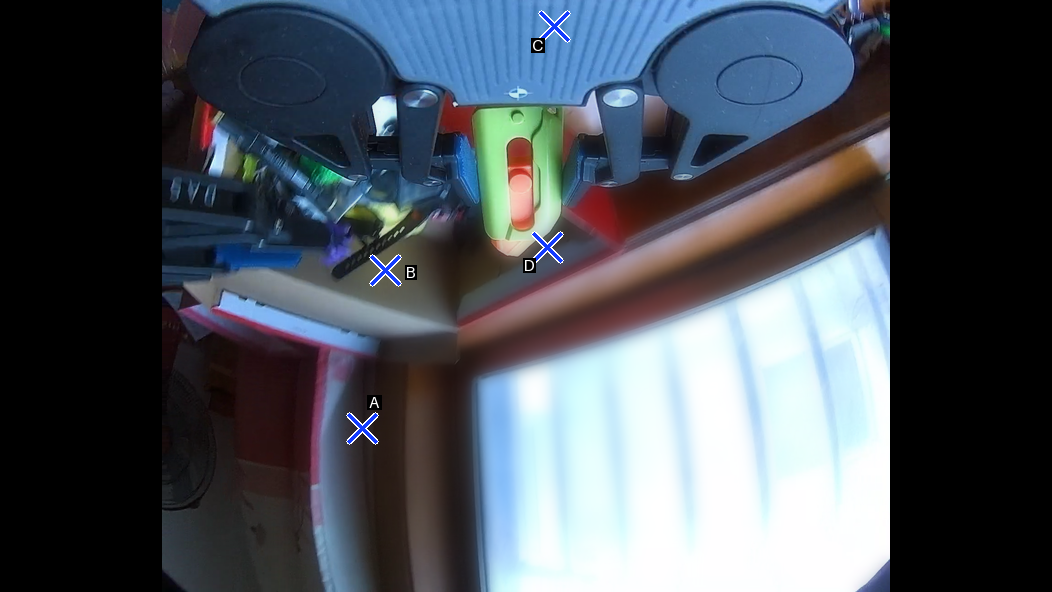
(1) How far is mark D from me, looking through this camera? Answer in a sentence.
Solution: Mark D is at a depth of 350 millimetres.
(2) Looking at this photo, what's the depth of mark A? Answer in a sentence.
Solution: Along the camera's viewing axis, mark A is 541 millimetres out.
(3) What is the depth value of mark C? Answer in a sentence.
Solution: Judging by eye, mark C is 42 millimetres from the camera.
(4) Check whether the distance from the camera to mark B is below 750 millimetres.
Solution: yes
